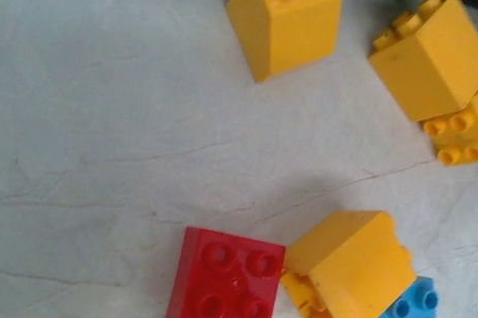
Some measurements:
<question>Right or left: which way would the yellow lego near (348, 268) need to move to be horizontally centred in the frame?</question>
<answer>left</answer>
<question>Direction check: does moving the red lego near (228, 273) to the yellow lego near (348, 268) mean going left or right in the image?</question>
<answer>right</answer>
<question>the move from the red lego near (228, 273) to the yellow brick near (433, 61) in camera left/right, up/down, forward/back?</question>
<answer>0.08 m right, then 0.08 m up, then 0.03 m forward</answer>
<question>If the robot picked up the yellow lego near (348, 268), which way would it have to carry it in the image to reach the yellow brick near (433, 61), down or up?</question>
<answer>up</answer>
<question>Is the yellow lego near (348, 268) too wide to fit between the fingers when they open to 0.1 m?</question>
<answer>nope</answer>
